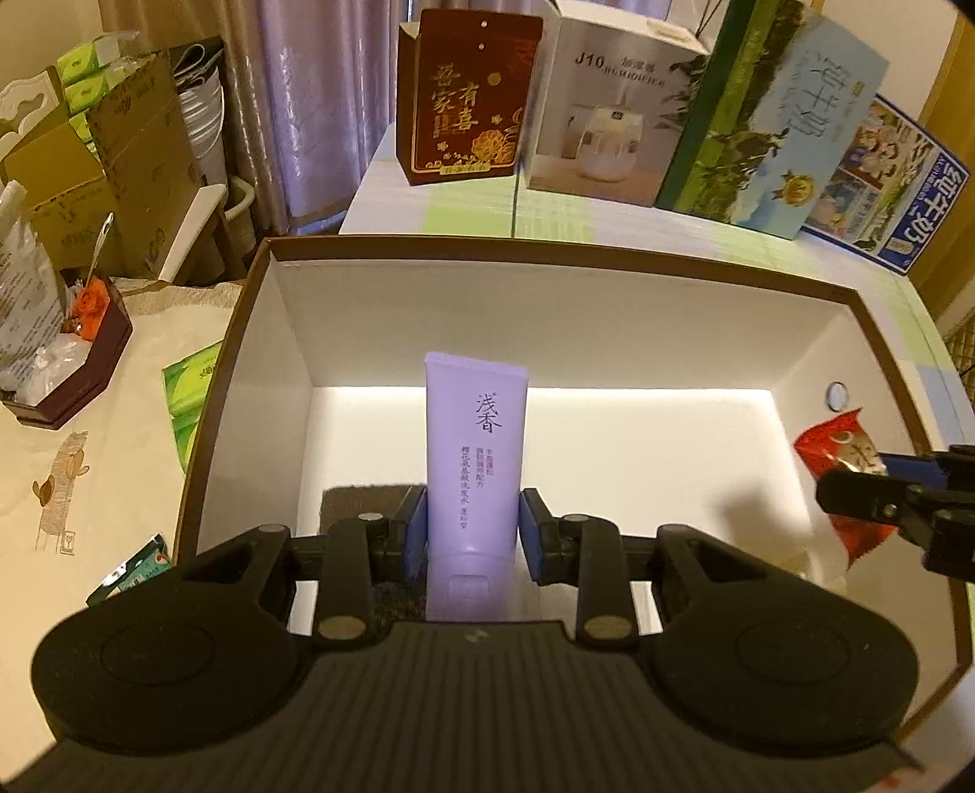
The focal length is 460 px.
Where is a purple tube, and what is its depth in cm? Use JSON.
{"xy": [475, 400], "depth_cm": 14.7}
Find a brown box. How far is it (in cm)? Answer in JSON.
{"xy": [465, 64], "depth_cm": 30.2}
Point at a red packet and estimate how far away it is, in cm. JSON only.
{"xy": [838, 441], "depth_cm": 14.7}
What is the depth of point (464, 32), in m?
0.276
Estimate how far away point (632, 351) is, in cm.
25.2
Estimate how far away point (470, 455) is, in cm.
14.0
